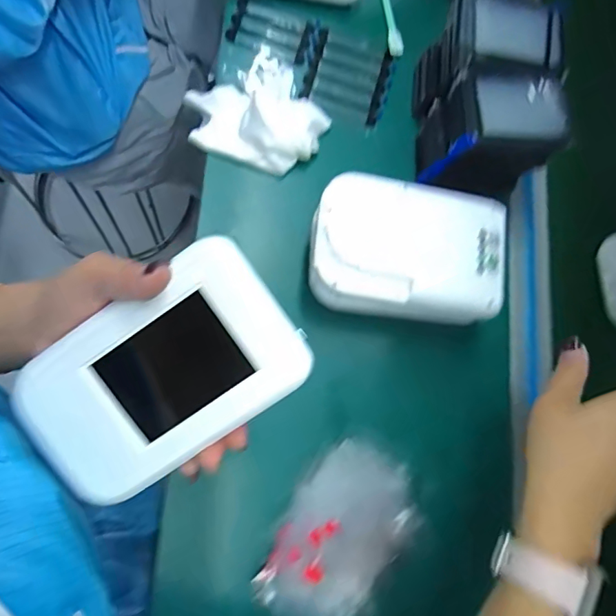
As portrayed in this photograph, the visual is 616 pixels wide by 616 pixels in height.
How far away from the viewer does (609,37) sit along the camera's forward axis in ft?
2.80

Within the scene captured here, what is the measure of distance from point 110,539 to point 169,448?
0.24 meters

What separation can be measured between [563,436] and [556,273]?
848 mm

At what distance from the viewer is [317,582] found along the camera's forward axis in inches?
15.08

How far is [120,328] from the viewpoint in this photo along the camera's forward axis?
0.827 ft

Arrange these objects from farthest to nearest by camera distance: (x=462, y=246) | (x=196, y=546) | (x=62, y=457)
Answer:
(x=196, y=546)
(x=462, y=246)
(x=62, y=457)

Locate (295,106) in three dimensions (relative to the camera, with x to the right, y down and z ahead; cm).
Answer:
(-1.2, -19.0, 45.7)

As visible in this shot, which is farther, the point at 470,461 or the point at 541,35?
the point at 470,461

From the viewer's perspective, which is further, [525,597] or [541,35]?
[541,35]

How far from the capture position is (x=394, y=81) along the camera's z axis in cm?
49.7

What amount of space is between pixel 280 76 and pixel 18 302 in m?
0.32

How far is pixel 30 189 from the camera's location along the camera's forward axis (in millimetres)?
1007

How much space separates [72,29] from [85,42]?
0.060 feet

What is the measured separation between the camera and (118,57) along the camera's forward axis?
2.013 ft

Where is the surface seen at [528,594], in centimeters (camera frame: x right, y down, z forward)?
(12.3, 16.0, 27.4)

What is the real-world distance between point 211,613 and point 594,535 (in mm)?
337

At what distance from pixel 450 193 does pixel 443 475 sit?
0.27 m

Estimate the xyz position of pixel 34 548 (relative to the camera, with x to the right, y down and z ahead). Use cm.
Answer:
(-13.1, 11.5, 22.8)

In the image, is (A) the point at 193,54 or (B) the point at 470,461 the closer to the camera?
(B) the point at 470,461

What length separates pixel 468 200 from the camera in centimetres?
39.1

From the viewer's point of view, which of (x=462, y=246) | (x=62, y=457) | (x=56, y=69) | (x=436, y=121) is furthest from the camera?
(x=56, y=69)

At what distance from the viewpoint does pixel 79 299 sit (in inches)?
10.25

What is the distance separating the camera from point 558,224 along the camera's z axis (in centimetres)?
103.4
